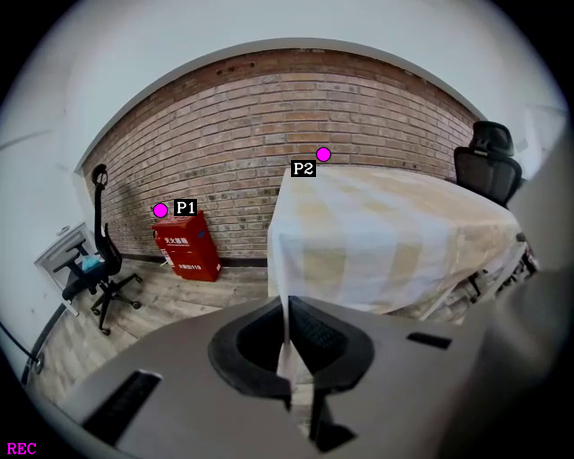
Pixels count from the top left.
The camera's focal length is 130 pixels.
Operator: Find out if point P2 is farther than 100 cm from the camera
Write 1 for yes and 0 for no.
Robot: 0
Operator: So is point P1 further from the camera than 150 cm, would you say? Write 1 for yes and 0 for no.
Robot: 0
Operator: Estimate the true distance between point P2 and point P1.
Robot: about 128.5 cm
